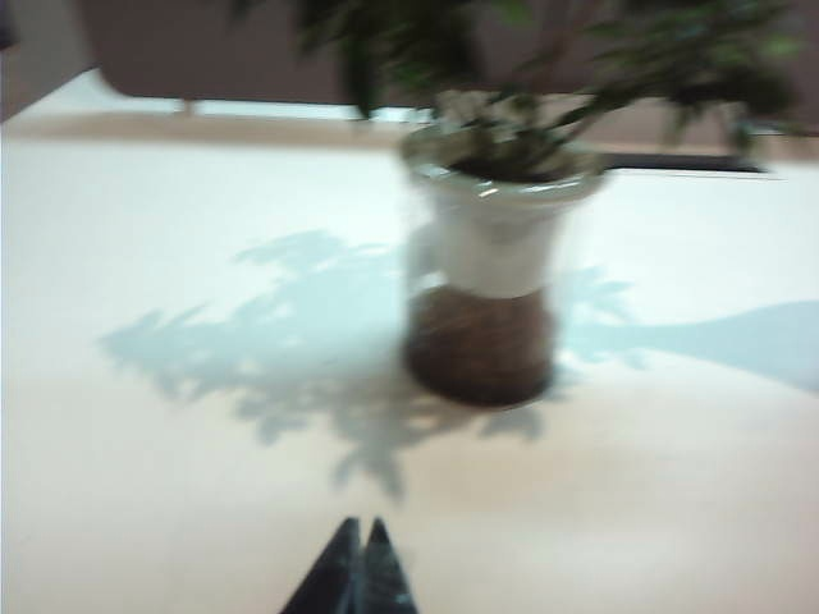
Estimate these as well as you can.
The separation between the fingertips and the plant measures 0.25 m.
